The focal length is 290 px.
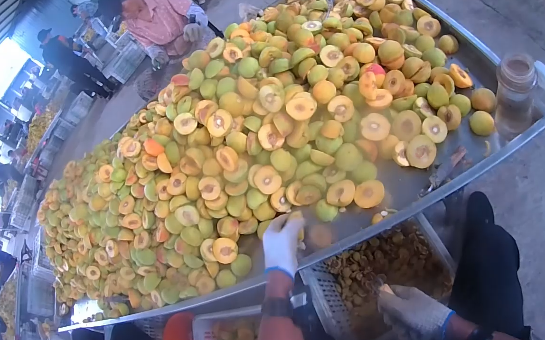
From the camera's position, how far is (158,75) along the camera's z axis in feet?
5.508

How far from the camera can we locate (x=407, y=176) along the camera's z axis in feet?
2.017

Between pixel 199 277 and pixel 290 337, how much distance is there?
0.429 metres

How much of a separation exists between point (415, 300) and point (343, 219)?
278 millimetres

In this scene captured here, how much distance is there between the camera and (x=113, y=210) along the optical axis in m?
0.894

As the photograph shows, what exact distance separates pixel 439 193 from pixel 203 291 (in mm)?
639

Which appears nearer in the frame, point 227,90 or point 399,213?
point 399,213

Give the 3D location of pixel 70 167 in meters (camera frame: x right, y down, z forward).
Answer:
(-1.025, 0.002, 1.226)

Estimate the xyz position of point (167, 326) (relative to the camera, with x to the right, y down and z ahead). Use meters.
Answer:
(-0.433, 0.647, 1.022)

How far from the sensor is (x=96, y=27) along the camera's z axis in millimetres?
4429

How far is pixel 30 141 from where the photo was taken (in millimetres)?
4109

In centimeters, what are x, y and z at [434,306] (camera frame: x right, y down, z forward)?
(27.0, 23.5, 40.1)

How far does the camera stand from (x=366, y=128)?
641 millimetres

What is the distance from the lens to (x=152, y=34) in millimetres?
1566

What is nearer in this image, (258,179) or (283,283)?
(283,283)

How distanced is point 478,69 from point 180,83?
2.728 ft

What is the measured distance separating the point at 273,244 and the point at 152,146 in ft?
1.497

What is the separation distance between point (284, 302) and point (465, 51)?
78.5cm

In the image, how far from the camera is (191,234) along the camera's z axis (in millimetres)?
742

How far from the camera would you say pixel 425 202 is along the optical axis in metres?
0.504
